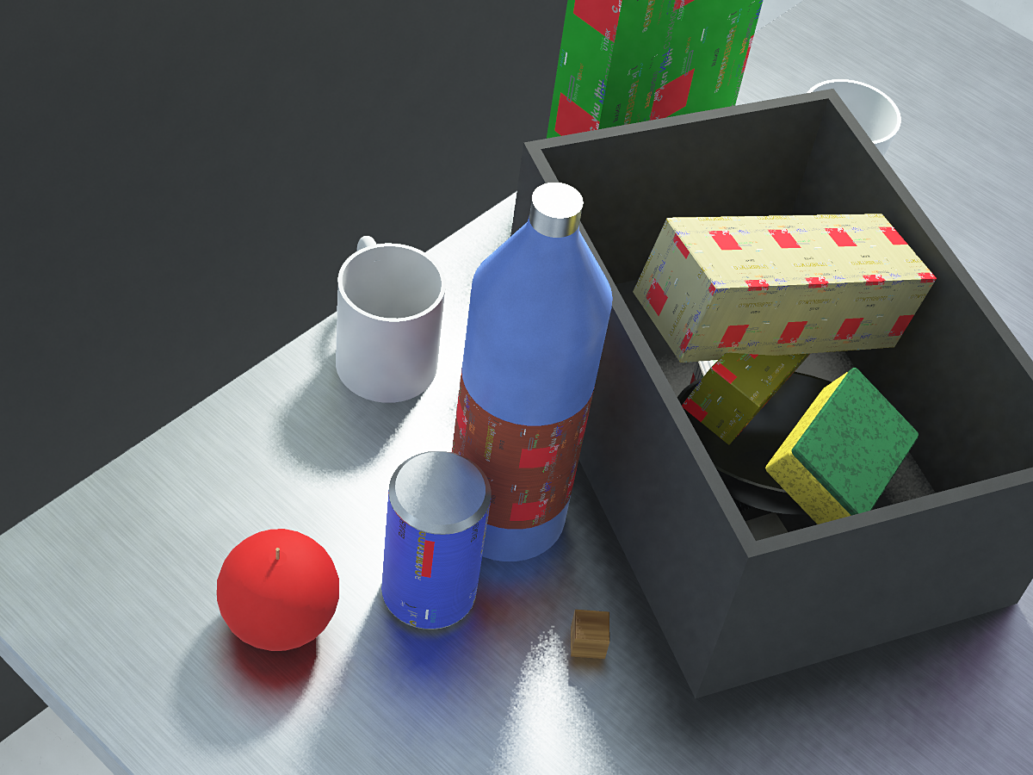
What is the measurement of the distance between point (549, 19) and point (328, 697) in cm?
114.1

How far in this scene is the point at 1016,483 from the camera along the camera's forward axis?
1.029 m

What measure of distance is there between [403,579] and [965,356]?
1.411 ft

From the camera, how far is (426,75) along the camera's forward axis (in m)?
1.858

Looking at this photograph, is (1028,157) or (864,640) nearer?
(864,640)

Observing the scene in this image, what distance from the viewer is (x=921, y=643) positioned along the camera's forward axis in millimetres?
1147

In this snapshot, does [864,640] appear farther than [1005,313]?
No

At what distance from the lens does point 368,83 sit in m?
1.780

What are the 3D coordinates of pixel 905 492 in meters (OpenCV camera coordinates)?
(0.294, 0.080, 1.229)

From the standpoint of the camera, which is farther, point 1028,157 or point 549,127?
point 1028,157

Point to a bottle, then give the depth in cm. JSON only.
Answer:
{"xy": [532, 372], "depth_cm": 99.8}

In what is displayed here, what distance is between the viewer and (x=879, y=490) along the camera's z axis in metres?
1.050

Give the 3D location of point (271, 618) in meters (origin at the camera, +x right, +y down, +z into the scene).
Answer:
(-0.157, 0.148, 1.040)

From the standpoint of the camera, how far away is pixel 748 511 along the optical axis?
1.203 meters

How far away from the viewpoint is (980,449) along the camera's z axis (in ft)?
3.816

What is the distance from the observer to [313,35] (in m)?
1.657

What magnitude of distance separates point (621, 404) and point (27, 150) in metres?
0.644

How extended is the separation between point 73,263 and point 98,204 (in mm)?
68

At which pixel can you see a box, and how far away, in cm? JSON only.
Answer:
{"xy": [781, 285], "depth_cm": 108.7}
